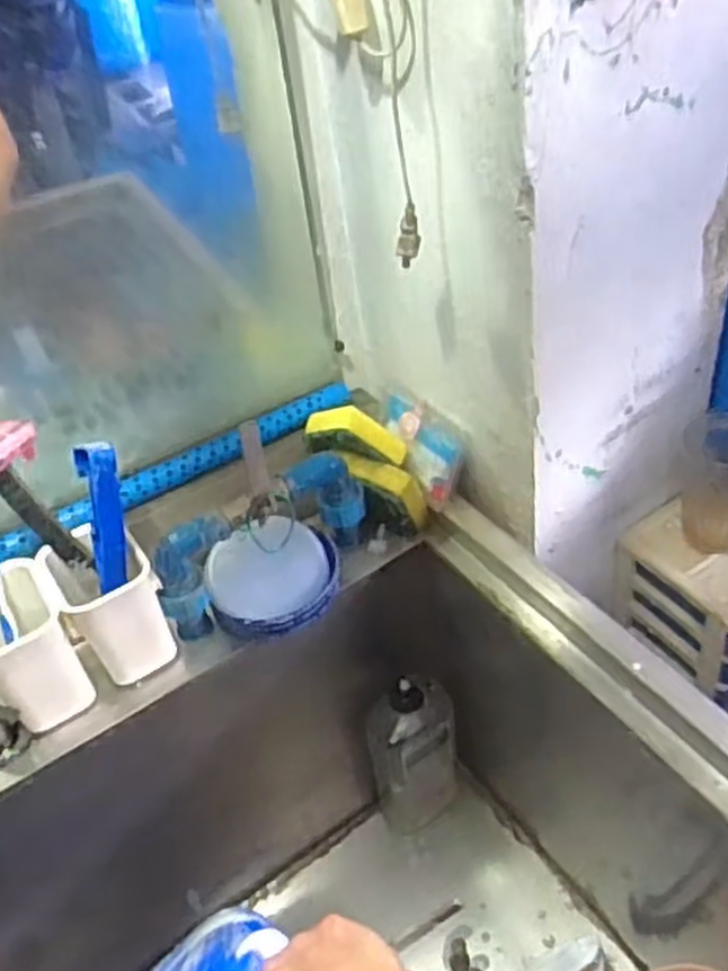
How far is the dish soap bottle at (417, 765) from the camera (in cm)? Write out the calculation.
Edge pixels: (400, 677), (416, 832)
Physical span ~ 17.3 cm
Apparent span = sqrt((416 - 400)**2 + (832 - 677)**2) = 156 px
Focal length ~ 850 px
Depth = focal length * physical span / apparent span = 850 * 17.3 / 156 = 94.3 cm
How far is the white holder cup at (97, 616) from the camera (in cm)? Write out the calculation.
Edge pixels: (51, 550), (117, 686)
Physical span ~ 12.6 cm
Apparent span = sqrt((117 - 51)**2 + (686 - 550)**2) = 151 px
Depth = focal length * physical span / apparent span = 850 * 12.6 / 151 = 70.9 cm
